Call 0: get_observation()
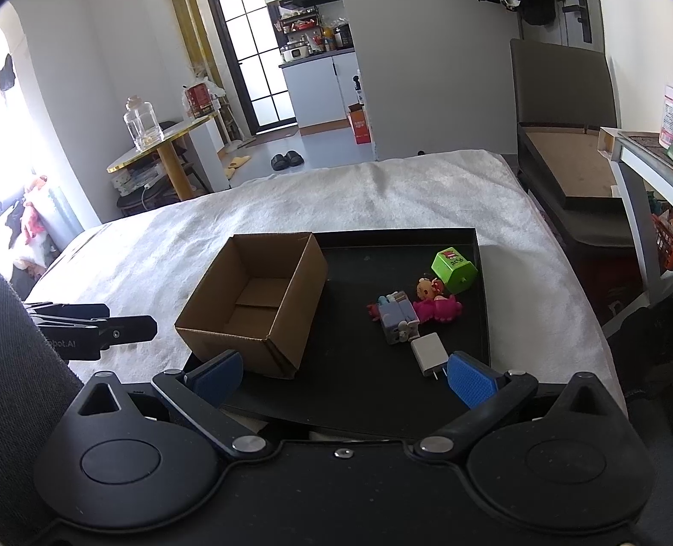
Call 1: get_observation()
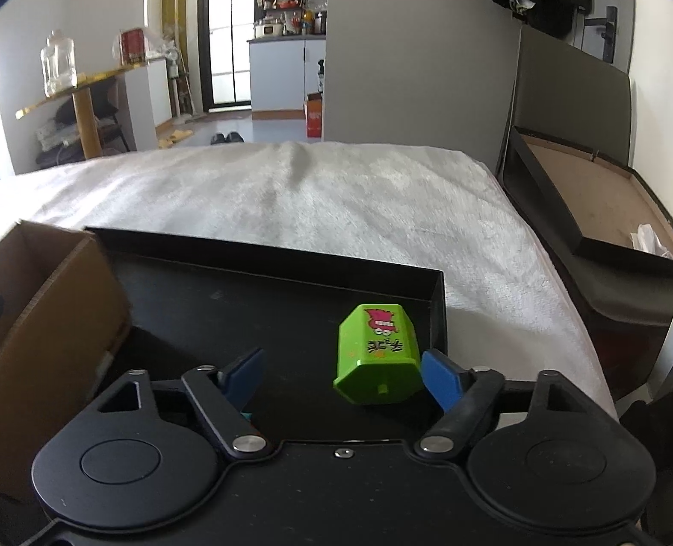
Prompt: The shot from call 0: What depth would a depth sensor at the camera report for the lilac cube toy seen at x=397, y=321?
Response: Approx. 380 millimeters.

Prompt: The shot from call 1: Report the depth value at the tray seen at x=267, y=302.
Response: Approx. 258 millimeters.

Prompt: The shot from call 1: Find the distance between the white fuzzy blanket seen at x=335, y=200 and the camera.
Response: Approx. 412 millimeters.

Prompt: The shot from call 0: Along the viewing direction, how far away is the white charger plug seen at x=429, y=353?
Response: Approx. 365 millimeters.

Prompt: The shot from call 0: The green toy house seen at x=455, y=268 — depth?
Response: Approx. 410 millimeters.

